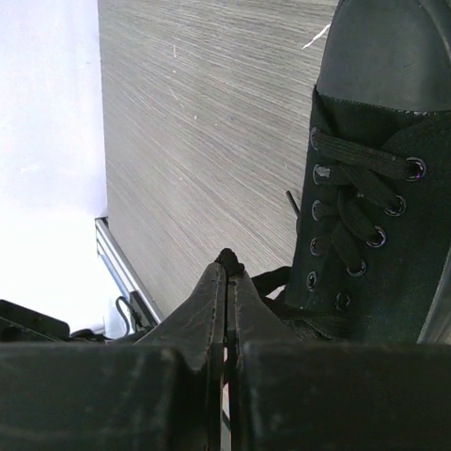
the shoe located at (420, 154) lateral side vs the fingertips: right
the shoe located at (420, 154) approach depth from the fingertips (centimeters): 2.9
